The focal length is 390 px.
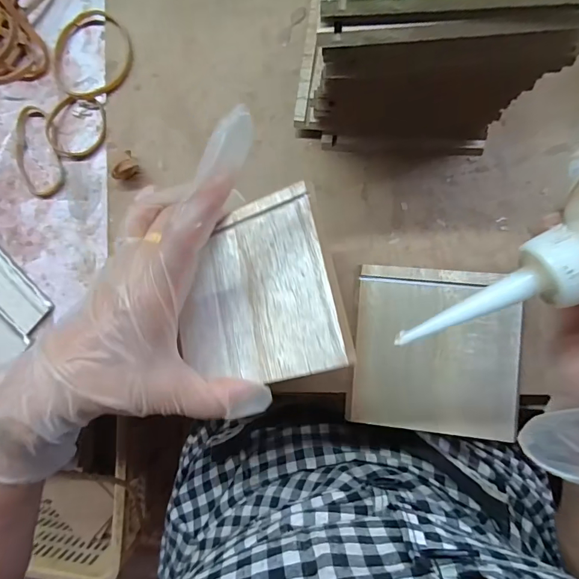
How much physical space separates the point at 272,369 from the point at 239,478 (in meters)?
0.149

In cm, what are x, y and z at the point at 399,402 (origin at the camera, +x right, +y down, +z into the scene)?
(7.3, 7.8, 27.1)

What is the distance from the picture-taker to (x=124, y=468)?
629 millimetres

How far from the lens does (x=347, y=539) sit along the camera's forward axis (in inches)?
7.97

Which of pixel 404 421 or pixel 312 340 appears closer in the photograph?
pixel 312 340

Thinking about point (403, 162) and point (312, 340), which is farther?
point (403, 162)

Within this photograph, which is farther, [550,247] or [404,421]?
[404,421]

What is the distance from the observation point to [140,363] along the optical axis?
189mm

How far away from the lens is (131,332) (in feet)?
0.615

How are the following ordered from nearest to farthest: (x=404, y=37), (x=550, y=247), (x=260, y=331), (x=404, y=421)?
(x=550, y=247) → (x=404, y=37) → (x=260, y=331) → (x=404, y=421)

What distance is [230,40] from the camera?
302 millimetres

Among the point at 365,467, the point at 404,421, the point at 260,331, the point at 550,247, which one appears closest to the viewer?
the point at 550,247

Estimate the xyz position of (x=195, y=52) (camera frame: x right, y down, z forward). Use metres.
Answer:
(-0.074, -0.181, 0.303)

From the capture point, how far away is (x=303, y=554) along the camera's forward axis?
191mm

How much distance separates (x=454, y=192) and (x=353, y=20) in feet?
0.485

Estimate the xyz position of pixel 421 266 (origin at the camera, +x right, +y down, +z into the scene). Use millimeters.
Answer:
(89, -15, 281)

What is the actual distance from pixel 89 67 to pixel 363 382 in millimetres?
324

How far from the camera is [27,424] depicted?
181 mm

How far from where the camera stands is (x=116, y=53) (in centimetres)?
30.2

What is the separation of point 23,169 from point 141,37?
0.141 metres

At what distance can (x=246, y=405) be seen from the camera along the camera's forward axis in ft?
0.690

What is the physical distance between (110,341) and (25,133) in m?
0.233

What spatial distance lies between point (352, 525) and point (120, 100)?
33.6 cm
